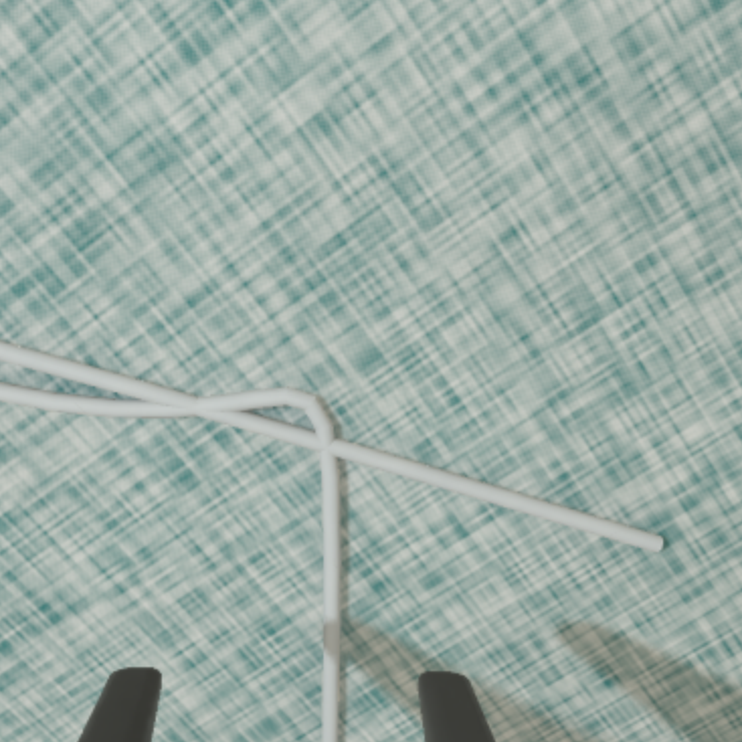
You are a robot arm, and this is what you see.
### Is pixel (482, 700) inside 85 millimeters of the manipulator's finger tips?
yes

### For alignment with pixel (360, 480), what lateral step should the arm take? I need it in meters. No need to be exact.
0.01 meters to the right

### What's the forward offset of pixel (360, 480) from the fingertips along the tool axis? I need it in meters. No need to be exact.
0.04 meters

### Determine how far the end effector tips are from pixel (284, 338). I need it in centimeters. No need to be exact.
5 centimeters

